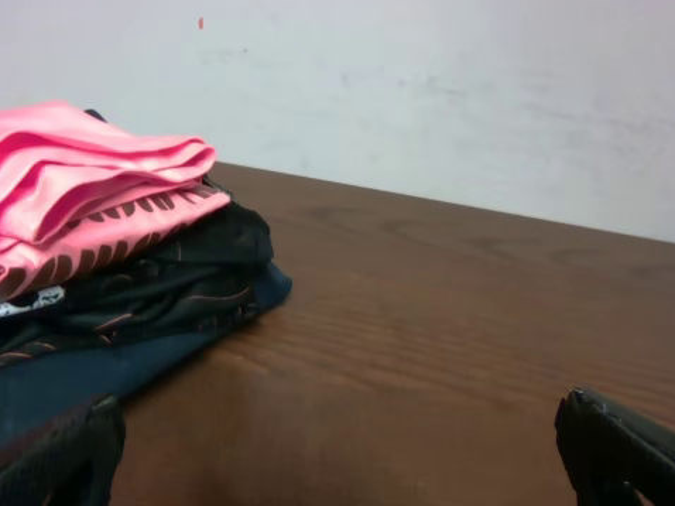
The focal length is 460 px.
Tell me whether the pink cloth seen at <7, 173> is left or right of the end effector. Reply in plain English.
In the photo, the pink cloth seen at <7, 173> is found to the left of the gripper.

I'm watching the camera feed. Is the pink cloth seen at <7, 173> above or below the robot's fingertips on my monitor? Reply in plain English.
The pink cloth seen at <7, 173> appears above the robot's fingertips in the camera image.

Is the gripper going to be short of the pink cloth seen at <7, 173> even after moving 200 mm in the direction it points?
No.

